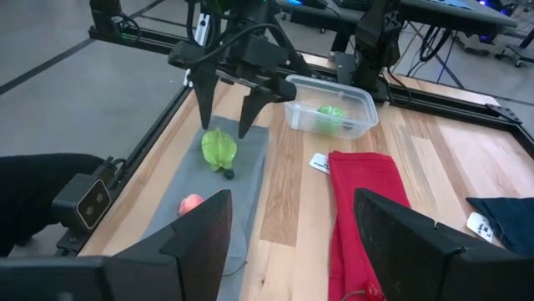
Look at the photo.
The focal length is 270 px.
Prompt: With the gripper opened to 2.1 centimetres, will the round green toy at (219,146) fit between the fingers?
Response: no

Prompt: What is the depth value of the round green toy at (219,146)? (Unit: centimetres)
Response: ~37.7 centimetres

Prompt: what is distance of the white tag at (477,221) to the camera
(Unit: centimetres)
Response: ~40.9 centimetres

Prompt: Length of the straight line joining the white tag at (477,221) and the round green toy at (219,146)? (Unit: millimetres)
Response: ~405 millimetres

